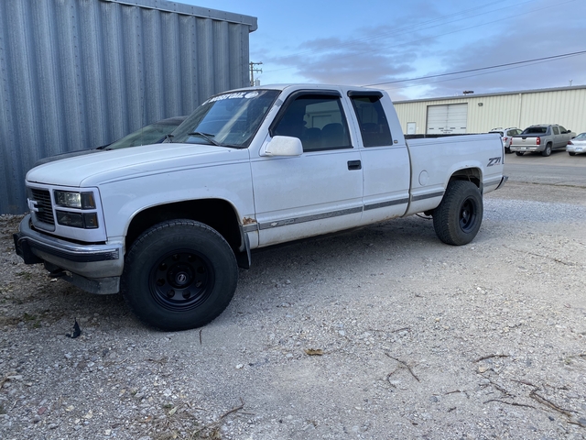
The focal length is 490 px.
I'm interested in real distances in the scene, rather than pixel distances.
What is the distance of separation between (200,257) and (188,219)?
354 millimetres

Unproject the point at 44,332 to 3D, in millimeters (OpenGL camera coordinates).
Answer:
(-1944, -877, -3807)

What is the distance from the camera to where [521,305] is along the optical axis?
423cm

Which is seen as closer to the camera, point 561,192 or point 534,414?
point 534,414

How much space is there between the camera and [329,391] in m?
2.98

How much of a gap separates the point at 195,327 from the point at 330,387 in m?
1.32

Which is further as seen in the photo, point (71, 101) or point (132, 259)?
point (71, 101)

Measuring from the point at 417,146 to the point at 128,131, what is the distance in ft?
18.9

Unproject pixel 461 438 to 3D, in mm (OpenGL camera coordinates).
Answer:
(876, -1132, -2523)

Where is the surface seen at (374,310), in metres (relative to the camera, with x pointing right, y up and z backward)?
(0.71, -0.78, -4.20)

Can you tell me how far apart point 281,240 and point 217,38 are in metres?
6.67

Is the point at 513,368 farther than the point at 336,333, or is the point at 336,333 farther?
the point at 336,333

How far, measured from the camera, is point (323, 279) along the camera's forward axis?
5.06m

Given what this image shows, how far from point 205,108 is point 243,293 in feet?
6.34

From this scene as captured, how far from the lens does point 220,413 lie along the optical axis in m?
2.76

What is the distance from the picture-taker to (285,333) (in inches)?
150

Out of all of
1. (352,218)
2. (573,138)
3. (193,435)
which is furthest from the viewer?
(573,138)

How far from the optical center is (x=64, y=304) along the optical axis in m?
4.38

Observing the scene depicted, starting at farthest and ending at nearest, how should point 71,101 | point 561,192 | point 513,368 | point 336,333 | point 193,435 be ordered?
point 561,192
point 71,101
point 336,333
point 513,368
point 193,435

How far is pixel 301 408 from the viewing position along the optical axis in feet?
9.25

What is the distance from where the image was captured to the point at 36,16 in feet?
26.0

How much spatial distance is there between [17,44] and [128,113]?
2.02 m

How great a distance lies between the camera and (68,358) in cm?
338
